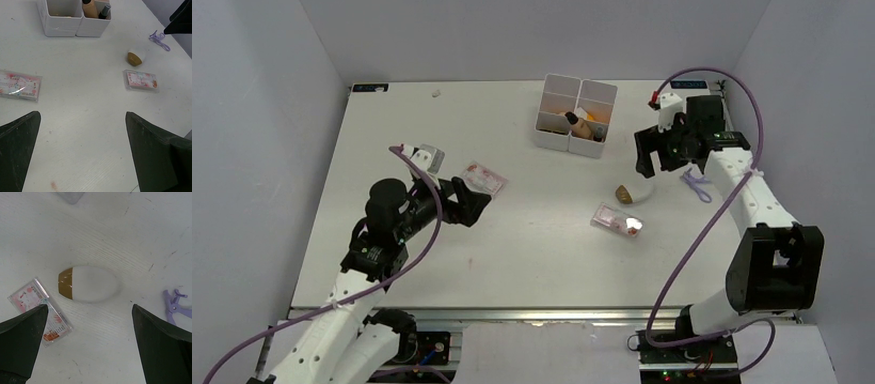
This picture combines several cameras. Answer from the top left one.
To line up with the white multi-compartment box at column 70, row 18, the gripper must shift left.
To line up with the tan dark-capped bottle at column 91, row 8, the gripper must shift right.
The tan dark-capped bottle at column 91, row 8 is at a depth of 40.4cm.
